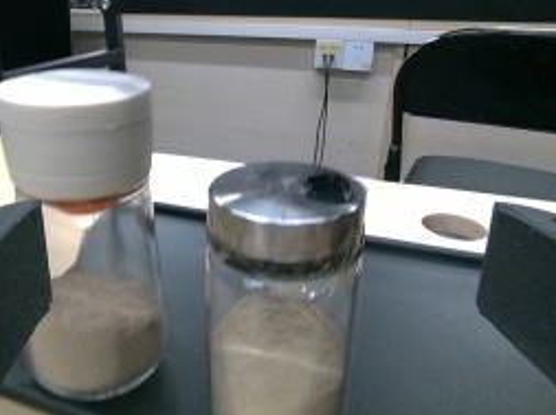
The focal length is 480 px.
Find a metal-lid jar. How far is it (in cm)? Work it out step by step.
Pixel: (284, 308)
Edge pixels: (209, 308), (352, 308)
Size in pixels = 352 - 209 = 143 px
Actual size ≈ 5.1 cm
Depth = focal length × actual size / size in pixels = 480 × 5.1 / 143 = 17.1 cm
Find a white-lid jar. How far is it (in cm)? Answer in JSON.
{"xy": [84, 229], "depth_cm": 18.3}
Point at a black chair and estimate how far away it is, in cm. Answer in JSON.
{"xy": [532, 115], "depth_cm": 85.2}
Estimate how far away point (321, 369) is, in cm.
17.0
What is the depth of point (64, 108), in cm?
15.9
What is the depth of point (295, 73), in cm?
159.7
